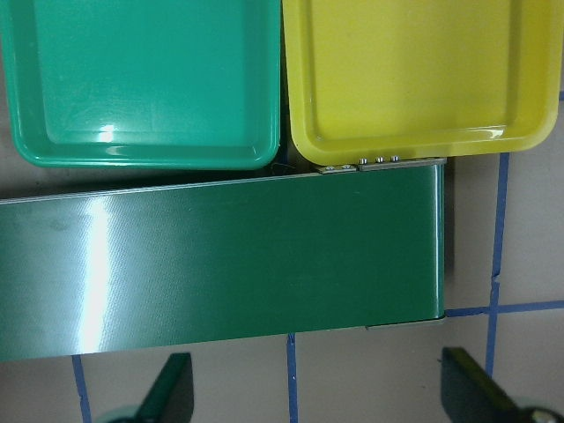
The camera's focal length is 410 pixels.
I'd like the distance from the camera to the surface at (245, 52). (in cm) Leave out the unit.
39.5
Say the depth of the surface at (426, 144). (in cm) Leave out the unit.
40.2
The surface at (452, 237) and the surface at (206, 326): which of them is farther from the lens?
surface at (452, 237)
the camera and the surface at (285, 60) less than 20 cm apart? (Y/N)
N
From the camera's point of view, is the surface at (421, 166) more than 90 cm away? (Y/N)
N
